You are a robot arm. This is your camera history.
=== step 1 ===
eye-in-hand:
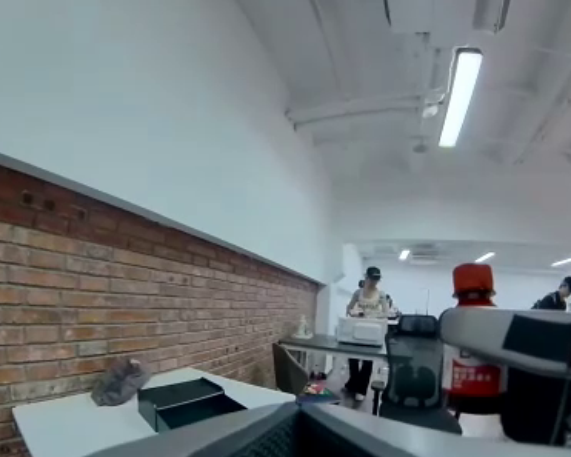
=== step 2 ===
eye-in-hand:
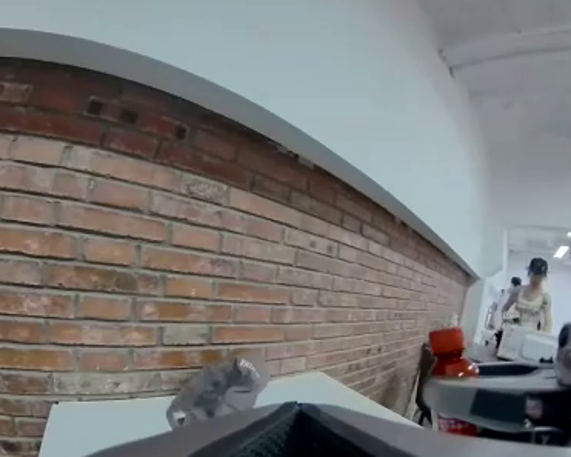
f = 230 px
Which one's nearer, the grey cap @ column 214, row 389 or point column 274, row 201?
The grey cap @ column 214, row 389
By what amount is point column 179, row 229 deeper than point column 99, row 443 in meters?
0.28m
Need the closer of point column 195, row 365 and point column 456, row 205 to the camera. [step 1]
Point column 195, row 365
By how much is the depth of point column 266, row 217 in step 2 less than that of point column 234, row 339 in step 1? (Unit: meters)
0.75m
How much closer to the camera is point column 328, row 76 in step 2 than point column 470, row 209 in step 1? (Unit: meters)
2.20m
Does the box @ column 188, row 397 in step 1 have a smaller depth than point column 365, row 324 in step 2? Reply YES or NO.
YES
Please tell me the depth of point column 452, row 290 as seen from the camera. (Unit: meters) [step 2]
1.80m
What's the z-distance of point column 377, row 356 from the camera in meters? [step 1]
1.66m
